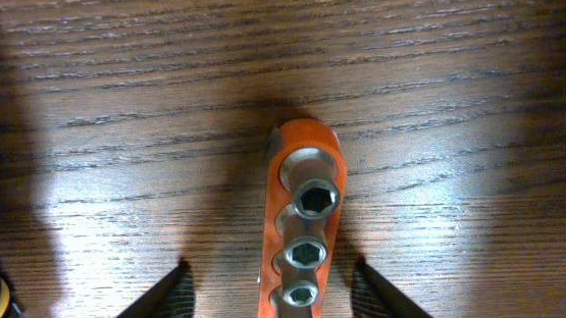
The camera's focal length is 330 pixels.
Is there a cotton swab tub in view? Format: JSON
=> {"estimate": false}
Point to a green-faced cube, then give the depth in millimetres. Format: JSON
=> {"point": null, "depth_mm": null}
The point at column 266, row 134 or the point at column 59, row 287, farther from camera? Format: JSON
=> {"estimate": "point at column 59, row 287"}
